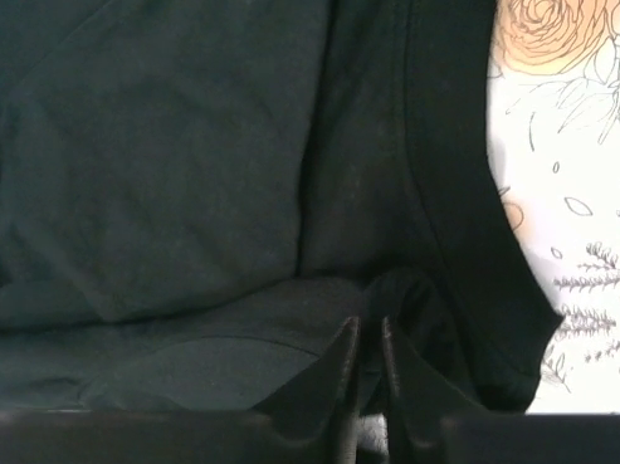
Operator: Relative to the gripper, is the black cloth seen at (230, 149) on the left? (yes/no)
Robot: Yes
Operator: Robot self-check: advance 4 cm in gripper direction; still short of the black cloth seen at (230, 149)? (yes/no)
Robot: Yes
